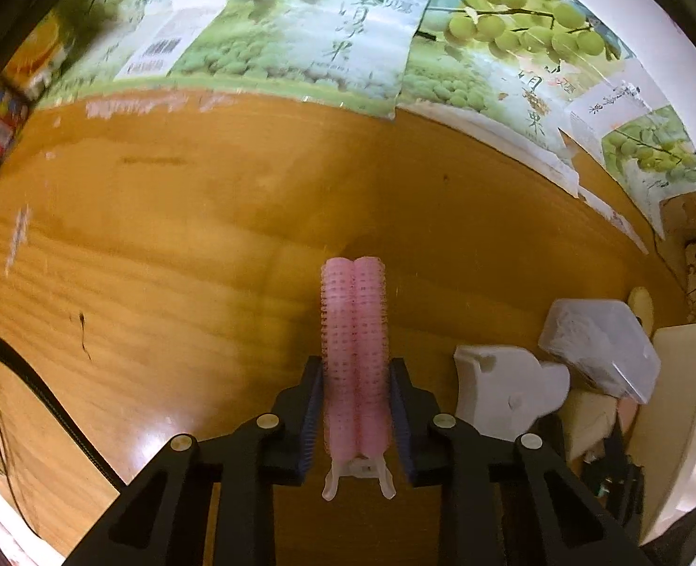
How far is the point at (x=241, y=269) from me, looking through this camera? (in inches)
5 inches.

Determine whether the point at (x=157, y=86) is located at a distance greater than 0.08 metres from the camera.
Yes.

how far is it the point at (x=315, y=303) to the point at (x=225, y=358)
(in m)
0.05 metres.

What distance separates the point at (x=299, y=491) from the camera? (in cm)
12 centimetres.

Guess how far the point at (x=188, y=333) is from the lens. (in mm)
116 millimetres.

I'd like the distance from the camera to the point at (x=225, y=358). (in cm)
12 centimetres.

